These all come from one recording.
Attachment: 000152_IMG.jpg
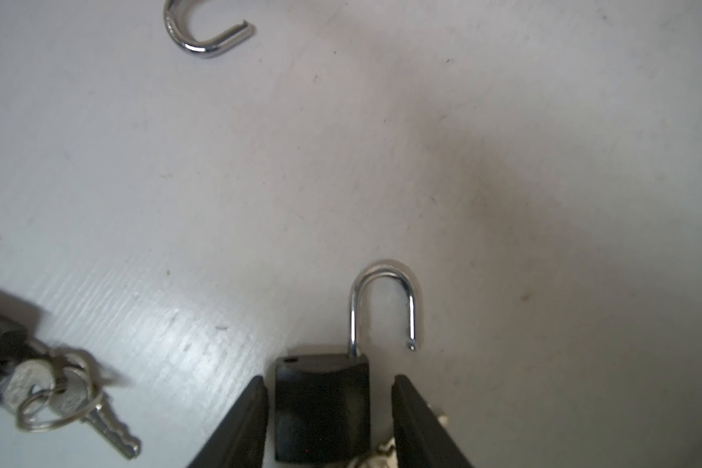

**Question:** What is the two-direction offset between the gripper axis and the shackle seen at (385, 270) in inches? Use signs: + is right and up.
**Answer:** [+0.9, +1.2]

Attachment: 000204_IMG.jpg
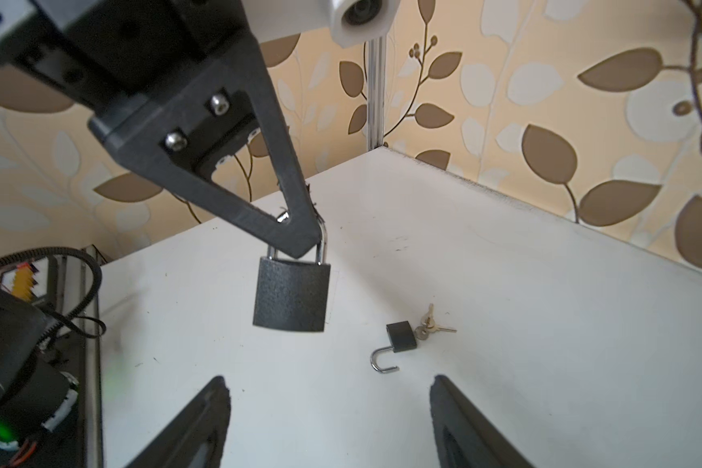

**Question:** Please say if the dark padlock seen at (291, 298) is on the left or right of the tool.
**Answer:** left

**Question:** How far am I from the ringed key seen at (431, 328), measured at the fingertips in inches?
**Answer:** 11.2

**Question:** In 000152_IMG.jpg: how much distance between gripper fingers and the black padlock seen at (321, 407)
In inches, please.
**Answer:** 0.3

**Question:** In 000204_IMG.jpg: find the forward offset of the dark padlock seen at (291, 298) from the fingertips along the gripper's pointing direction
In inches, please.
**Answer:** 1.2

